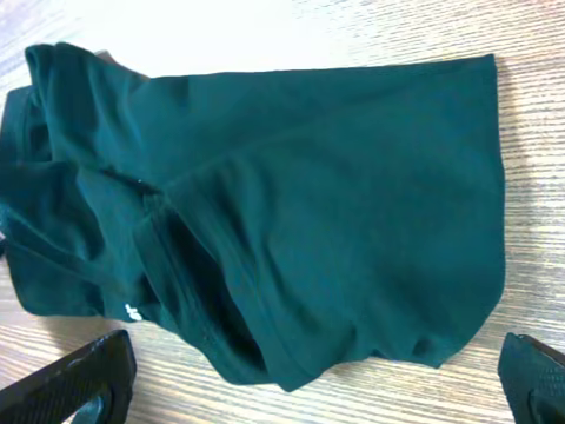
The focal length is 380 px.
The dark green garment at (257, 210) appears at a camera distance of 219 millimeters.
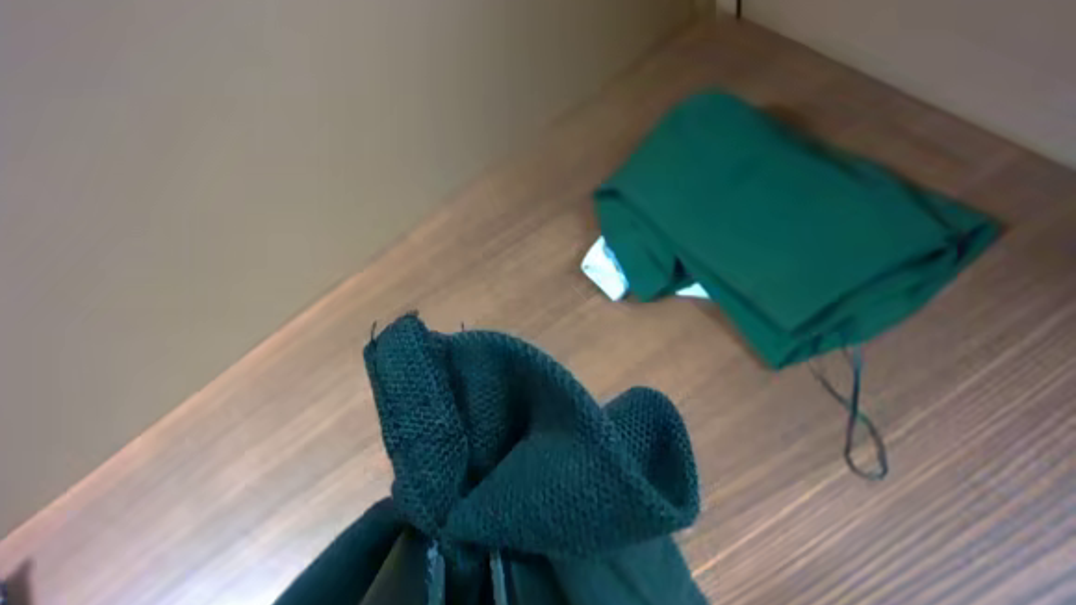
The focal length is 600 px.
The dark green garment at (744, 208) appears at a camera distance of 537 millimeters.
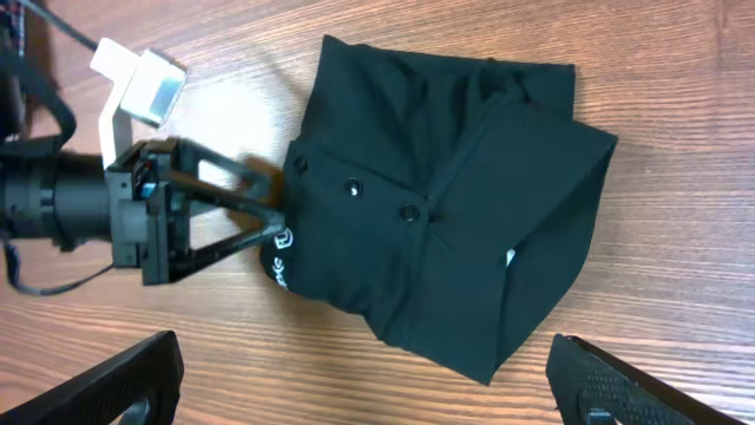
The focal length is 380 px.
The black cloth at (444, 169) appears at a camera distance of 256 millimeters.
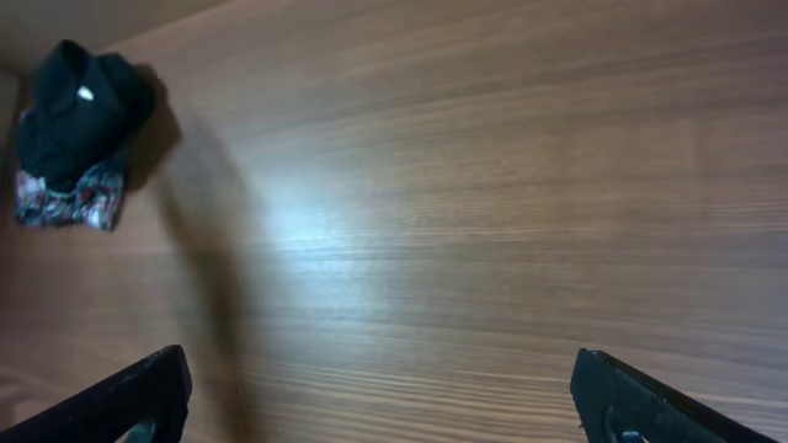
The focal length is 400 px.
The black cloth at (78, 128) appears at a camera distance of 540 millimeters.
